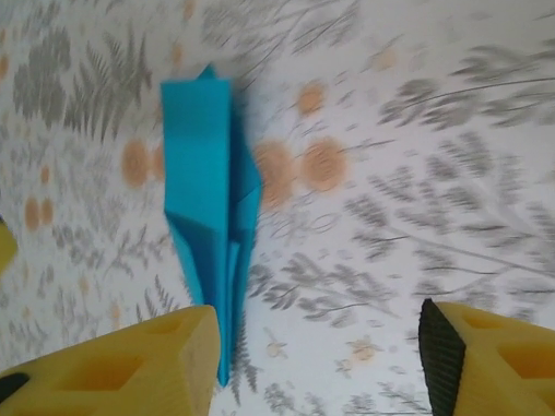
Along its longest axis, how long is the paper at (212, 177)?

0.205m

